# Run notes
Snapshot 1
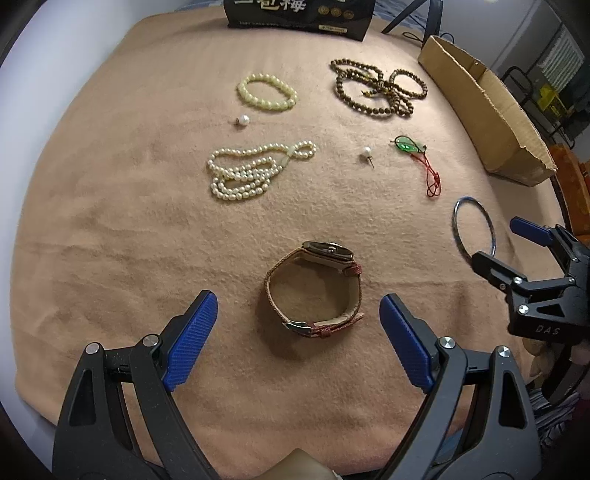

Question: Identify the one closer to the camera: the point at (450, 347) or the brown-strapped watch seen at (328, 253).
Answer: the point at (450, 347)

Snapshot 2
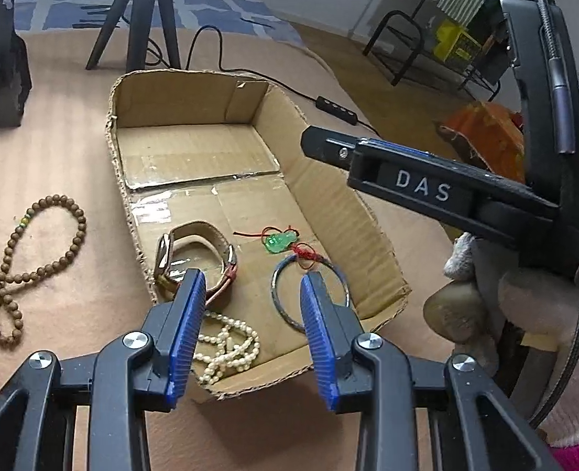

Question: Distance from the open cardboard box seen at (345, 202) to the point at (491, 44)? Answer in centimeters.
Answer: 254.0 cm

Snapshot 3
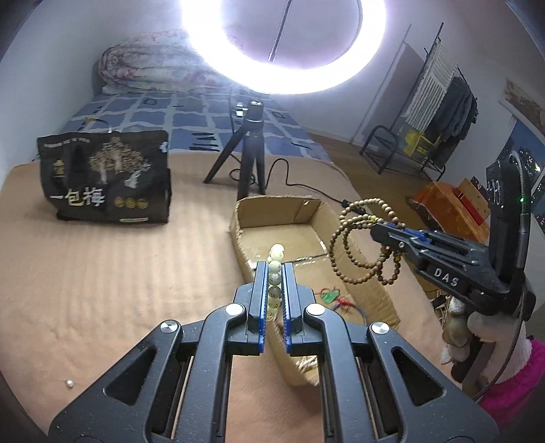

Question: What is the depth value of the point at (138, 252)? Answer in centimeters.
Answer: 25.4 cm

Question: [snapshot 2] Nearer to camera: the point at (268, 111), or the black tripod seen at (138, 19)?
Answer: the black tripod seen at (138, 19)

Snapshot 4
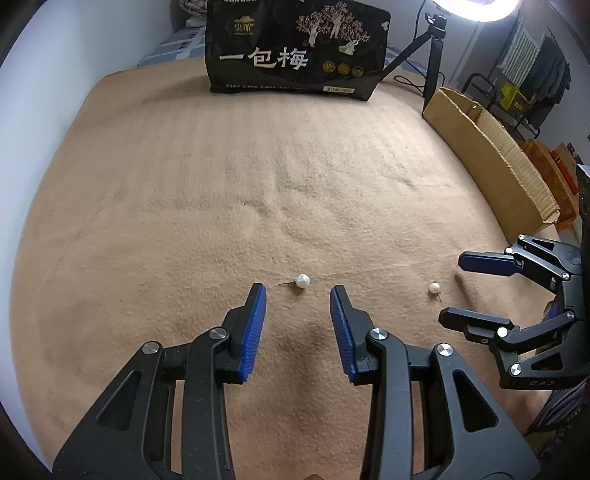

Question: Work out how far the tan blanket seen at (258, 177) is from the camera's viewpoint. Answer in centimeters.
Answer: 18.4 cm

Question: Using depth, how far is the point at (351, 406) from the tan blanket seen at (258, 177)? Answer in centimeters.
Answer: 18.6 cm

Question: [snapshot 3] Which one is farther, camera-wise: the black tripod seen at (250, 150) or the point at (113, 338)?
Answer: the black tripod seen at (250, 150)

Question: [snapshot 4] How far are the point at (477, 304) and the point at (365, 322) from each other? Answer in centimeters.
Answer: 15.8 cm

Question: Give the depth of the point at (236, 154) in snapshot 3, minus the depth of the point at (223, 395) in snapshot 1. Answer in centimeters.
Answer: 40.2 cm

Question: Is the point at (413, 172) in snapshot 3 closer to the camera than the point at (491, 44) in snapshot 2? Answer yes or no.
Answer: no

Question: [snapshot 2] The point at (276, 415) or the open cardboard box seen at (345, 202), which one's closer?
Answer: the point at (276, 415)

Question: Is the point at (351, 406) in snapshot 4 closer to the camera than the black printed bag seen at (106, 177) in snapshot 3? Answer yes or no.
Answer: yes

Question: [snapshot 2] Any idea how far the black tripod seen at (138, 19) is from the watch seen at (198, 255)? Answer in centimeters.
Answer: 22.1 cm

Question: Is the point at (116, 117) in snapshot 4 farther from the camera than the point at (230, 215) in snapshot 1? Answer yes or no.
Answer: yes

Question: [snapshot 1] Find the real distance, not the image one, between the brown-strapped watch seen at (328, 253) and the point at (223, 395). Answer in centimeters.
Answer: 11.5 cm

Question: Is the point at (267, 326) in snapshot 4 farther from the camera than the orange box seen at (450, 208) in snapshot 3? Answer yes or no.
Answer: no

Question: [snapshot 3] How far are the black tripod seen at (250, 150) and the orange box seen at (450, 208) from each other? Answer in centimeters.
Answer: 164.1 cm

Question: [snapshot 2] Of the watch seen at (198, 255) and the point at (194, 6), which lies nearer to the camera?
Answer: the watch seen at (198, 255)

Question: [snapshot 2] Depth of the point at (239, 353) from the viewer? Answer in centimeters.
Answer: 20.7 cm

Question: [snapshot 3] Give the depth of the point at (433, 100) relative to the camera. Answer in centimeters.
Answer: 137.0 cm

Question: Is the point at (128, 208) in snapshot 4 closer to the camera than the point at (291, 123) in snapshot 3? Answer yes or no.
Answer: yes

